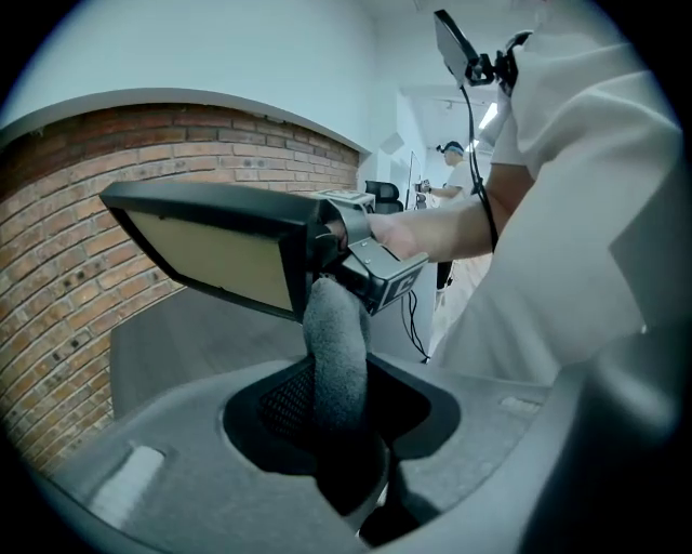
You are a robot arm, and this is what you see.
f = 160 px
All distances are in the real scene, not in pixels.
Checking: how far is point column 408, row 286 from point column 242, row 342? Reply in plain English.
Somewhere around 14.9 inches.
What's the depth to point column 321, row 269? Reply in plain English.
The depth is 6.2 inches.
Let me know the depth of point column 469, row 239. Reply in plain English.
Estimated at 7.7 inches.
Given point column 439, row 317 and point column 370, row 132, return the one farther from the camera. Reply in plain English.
Point column 439, row 317 sits farther back.
